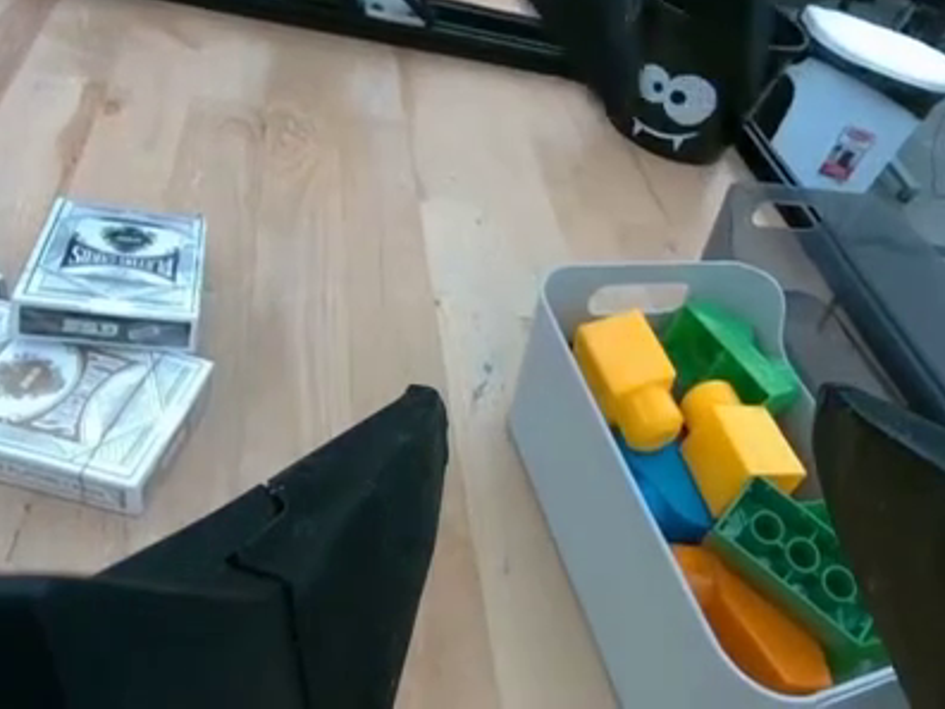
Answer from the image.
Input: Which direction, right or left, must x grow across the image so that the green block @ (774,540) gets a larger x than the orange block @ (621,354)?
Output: Right.
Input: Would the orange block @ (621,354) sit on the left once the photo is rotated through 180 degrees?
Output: Yes.
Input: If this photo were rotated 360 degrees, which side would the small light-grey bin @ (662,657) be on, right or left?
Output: Right.
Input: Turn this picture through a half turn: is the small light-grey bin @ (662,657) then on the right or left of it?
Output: Left.
